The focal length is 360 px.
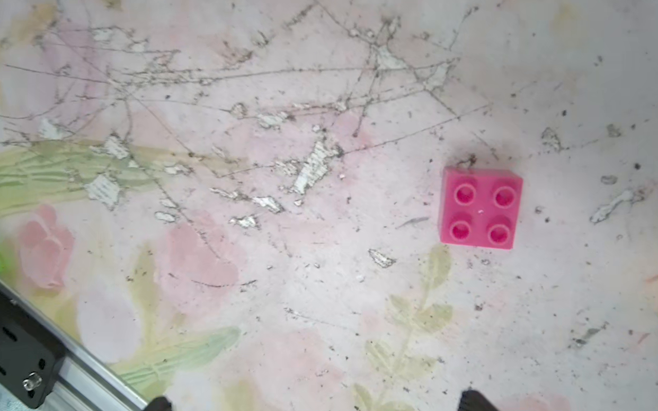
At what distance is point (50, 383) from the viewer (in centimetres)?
28.2

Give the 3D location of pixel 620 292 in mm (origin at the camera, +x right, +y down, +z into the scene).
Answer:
(142, 40, 181)

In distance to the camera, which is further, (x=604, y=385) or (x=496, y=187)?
(x=604, y=385)

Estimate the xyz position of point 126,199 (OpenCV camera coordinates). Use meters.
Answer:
(-0.135, -0.003, 0.231)

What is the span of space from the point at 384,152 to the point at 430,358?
11.6cm

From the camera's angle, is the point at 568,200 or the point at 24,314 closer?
the point at 568,200

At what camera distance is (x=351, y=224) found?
0.661 feet

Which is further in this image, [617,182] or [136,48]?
[136,48]

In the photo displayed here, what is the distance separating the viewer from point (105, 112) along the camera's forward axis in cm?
21.9

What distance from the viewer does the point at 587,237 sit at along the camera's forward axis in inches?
7.01

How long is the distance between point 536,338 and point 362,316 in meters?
0.09

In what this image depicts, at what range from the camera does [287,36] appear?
186 millimetres

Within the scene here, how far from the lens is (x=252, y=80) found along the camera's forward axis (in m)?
0.20

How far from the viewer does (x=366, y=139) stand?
0.19 meters

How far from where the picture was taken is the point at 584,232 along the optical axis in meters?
0.18

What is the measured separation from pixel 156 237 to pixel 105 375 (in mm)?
131

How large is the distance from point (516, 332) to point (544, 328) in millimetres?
14

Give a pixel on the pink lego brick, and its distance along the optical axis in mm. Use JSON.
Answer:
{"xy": [481, 207], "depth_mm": 166}
